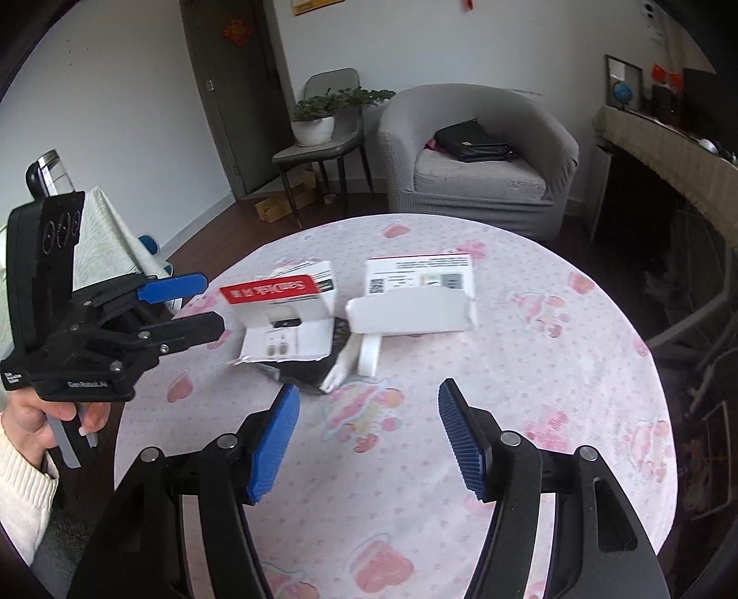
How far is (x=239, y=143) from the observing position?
1.94 meters

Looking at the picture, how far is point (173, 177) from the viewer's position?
155.2 cm

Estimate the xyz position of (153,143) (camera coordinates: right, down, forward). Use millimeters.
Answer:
(-1500, -1171, 1286)

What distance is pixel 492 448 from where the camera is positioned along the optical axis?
7.2 centimetres

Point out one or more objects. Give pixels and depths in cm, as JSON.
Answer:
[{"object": "potted plant", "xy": [318, 120], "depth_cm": 110.5}, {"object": "black bag", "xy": [470, 139], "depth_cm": 96.1}, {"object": "grey armchair", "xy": [478, 181], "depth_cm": 82.8}, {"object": "white opened box", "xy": [420, 294], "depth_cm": 15.0}, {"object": "pink-patterned cloth", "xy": [531, 368], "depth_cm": 17.3}, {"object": "red-and-white SanDisk carton", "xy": [285, 299], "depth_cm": 18.6}]

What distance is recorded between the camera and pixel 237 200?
217.2cm

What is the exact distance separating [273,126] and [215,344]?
2.73 metres

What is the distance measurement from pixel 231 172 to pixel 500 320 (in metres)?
2.50

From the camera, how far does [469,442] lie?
7.7 cm

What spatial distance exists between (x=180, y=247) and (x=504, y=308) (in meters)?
2.23

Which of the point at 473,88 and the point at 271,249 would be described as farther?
the point at 473,88

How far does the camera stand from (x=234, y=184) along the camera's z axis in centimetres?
208.5

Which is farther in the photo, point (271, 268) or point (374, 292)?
point (271, 268)

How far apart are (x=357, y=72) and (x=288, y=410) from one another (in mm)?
1674

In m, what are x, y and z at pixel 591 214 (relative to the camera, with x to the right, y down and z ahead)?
(1.126, -0.487, 1.041)

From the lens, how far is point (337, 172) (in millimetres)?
1641

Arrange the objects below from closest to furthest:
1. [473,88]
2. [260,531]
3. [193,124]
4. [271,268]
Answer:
[260,531], [271,268], [473,88], [193,124]

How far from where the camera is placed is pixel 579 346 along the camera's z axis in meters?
0.17
